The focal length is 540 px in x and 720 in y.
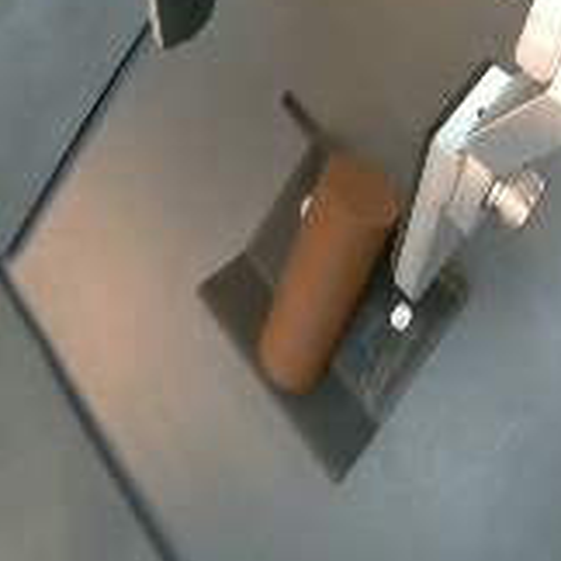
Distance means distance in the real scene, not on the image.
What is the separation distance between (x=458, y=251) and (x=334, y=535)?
0.150 meters

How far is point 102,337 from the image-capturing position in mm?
398

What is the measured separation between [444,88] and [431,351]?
0.122 meters

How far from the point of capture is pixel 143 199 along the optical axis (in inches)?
15.48

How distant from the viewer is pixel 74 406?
40.0 cm

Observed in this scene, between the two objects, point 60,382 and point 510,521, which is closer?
point 510,521

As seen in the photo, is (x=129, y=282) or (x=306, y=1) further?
(x=129, y=282)

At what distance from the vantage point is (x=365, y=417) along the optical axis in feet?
1.076

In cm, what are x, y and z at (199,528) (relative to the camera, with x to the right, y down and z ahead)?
(-5.4, 12.3, 36.7)

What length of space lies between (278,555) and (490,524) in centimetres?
12.7

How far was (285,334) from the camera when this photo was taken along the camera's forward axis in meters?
0.297

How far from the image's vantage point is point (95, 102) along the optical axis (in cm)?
40.3

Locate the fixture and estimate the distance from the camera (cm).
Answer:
(382, 351), 33.0 cm

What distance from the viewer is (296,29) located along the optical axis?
14.34 inches

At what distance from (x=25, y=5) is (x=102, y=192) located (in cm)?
11.3

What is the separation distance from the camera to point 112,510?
0.369 m

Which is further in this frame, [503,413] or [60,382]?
[60,382]

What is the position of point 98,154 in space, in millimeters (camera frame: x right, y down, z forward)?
(-140, -73, 408)
